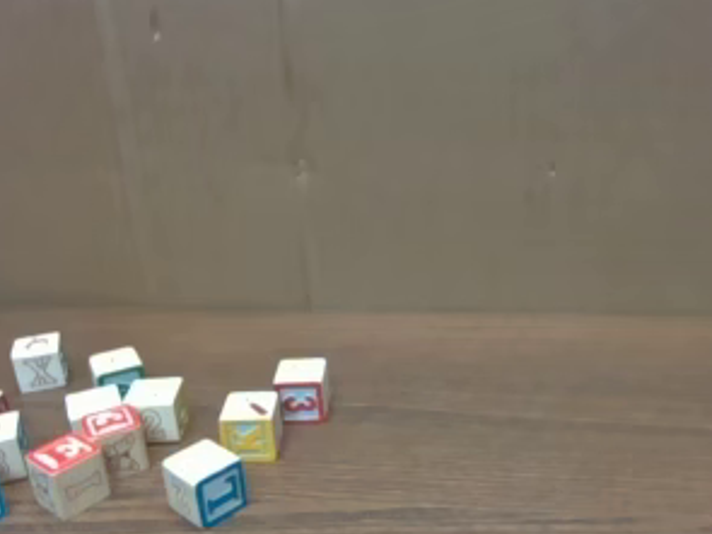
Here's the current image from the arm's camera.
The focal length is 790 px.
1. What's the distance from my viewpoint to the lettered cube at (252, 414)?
17.5 inches
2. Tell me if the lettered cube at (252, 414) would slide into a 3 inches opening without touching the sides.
Yep
